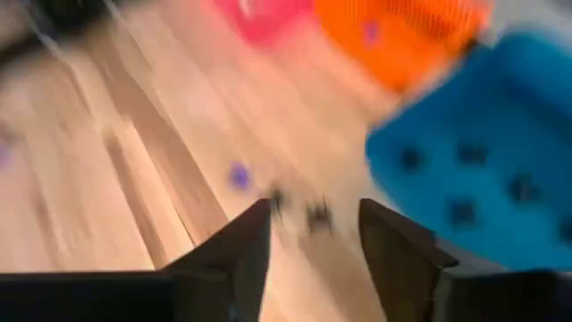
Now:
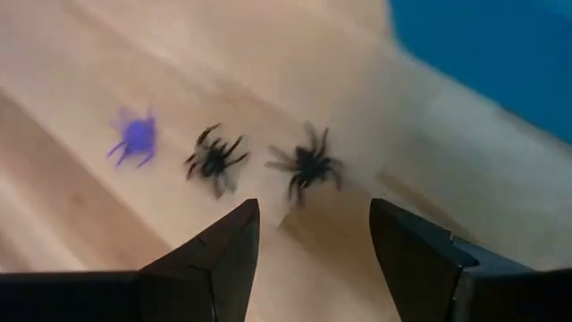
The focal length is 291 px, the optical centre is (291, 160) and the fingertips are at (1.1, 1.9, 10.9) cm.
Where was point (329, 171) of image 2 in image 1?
[327, 222]
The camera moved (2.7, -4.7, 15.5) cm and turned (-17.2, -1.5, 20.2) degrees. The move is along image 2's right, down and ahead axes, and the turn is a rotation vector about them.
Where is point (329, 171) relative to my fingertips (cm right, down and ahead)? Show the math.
Match in image 1: (327, 222)
Lens distortion: small
Without the rotation = (327, 222) rotated by (17.2, 1.5, -20.2) degrees = (338, 118)
Shift in y = 118 - 171 = -53 px
Pixels from centre = 118 - 160 = -42 px
Depth = (focal length * move down - pixels from centre * move ahead) / shift = (291 * (-4.7) - (-42) * 15.5) / (-53) = (-1367.7 - (-651)) / (-53) = -716.7 / (-53) = 13.5 cm
Right of the camera = (x - centre x) * depth / focal length = (329 - 291) * 13.5 / 291 = 1.8 cm
Down from the camera = (y - centre y) * depth / focal length = (171 - 160) * 13.5 / 291 = 0.5 cm
From the fingertips = (right, down, depth) - fingertips = (1.8, 0.5, 13.5) - (1.1, 1.9, 10.9) = (0.7, -1.4, 2.6) cm
Between the fingers? no
